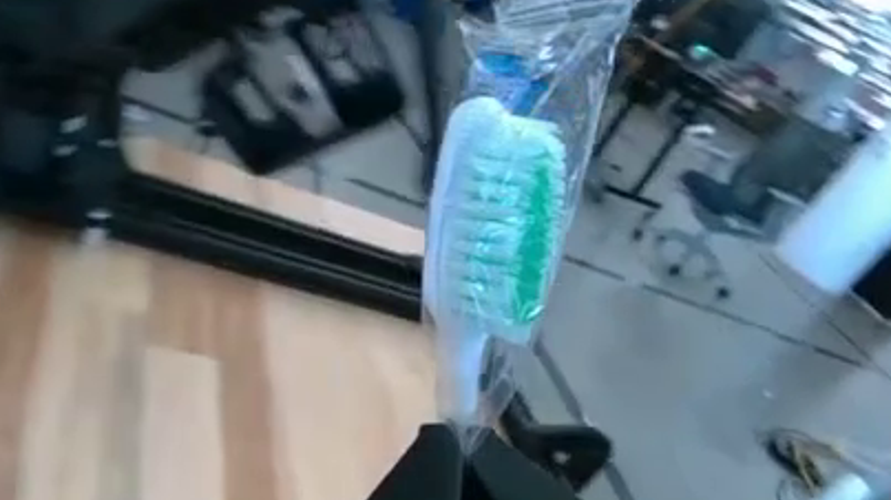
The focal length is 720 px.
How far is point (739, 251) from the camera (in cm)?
544.9
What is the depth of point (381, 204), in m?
3.074
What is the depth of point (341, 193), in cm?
295.4
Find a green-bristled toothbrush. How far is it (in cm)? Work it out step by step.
Position in the image: (500, 215)
Edges: (457, 418), (517, 117)
Apparent size = sqrt((517 - 457)^2 + (418 - 117)^2) = 307 px
Real size ≈ 4.5 cm
Distance from the camera = focal length * real size / apparent size = 720 * 4.5 / 307 = 10.6 cm
